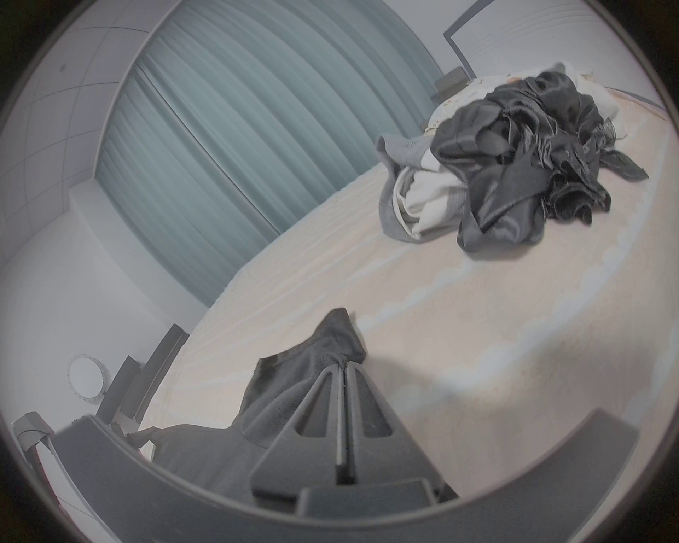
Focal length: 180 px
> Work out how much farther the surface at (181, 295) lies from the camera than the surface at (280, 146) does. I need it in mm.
709
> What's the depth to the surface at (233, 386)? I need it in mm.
221
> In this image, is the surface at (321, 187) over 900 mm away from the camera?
yes
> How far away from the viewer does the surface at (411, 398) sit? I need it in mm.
93
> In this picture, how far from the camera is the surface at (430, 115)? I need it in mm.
982
